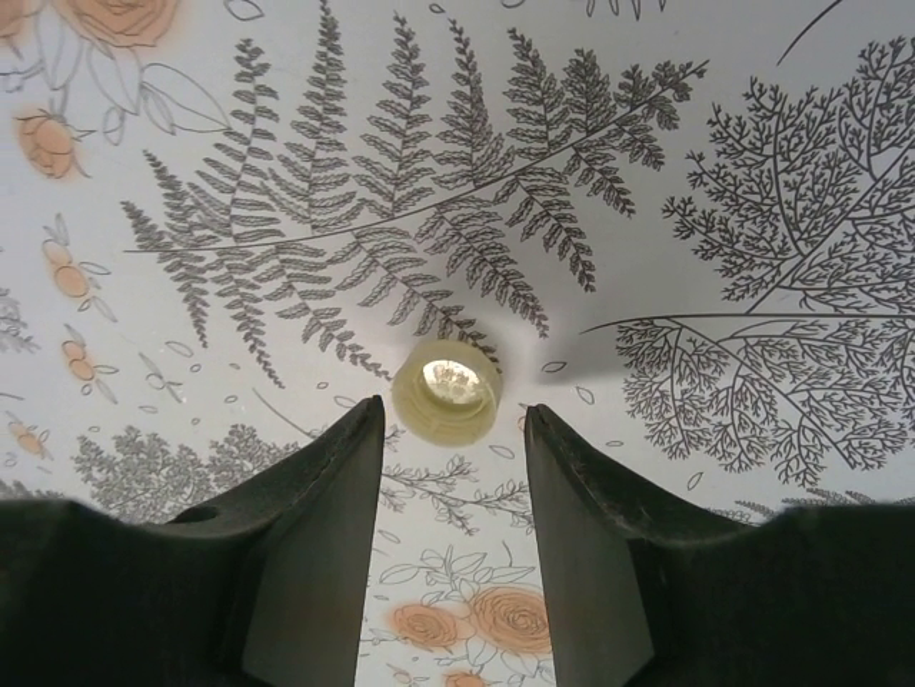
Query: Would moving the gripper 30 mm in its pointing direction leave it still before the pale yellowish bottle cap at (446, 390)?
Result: No
